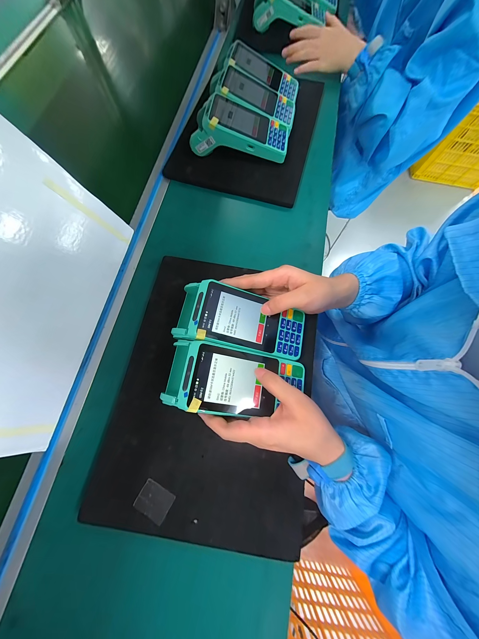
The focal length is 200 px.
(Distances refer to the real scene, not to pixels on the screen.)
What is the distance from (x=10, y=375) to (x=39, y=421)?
0.063 metres

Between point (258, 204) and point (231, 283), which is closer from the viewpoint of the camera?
point (231, 283)

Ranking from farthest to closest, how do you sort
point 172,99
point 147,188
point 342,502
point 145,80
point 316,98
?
point 172,99 → point 145,80 → point 316,98 → point 147,188 → point 342,502

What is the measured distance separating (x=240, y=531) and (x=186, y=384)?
0.597 ft

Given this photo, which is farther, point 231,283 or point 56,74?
point 56,74

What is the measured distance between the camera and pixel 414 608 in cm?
20.4

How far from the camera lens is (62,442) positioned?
255mm

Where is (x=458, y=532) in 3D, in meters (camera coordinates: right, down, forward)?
(0.173, 0.167, 0.160)

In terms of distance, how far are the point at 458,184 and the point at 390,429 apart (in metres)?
1.804

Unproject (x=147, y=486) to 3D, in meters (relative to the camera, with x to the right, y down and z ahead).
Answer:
(-0.108, 0.195, 0.238)

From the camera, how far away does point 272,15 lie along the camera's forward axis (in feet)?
1.509

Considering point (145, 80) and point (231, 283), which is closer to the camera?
point (231, 283)

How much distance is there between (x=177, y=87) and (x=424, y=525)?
2.089 meters

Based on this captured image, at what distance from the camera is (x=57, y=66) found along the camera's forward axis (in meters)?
0.600

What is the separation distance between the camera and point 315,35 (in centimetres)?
41.7

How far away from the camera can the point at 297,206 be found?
1.205ft

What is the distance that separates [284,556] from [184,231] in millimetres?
458

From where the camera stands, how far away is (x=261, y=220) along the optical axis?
14.40 inches

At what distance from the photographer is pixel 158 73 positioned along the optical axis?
3.937 ft

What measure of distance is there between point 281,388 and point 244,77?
0.540m

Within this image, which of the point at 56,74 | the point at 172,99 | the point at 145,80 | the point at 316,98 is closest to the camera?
the point at 316,98

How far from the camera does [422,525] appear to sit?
0.183m

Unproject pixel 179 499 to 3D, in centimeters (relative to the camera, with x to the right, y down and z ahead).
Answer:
(-6.9, 20.9, 23.7)
